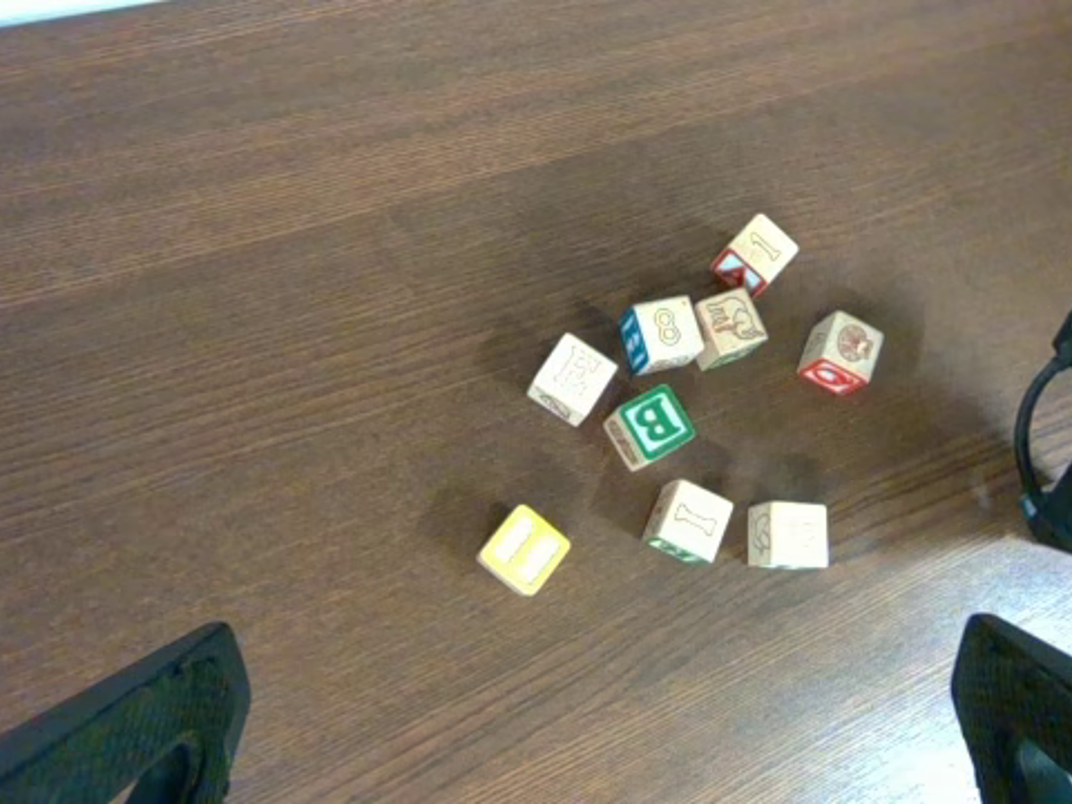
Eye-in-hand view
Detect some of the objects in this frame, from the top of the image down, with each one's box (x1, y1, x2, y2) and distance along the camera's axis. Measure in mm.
1. wooden alphabet block: [712, 214, 800, 297]; 389 mm
2. wooden alphabet block: [695, 288, 768, 371]; 373 mm
3. wooden alphabet block: [621, 295, 704, 375]; 363 mm
4. wooden alphabet block: [797, 313, 884, 395]; 384 mm
5. wooden alphabet block: [527, 333, 616, 427]; 348 mm
6. wooden alphabet block: [605, 384, 695, 471]; 350 mm
7. wooden alphabet block: [643, 480, 735, 563]; 342 mm
8. wooden alphabet block: [748, 502, 829, 570]; 351 mm
9. wooden alphabet block: [478, 505, 572, 596]; 321 mm

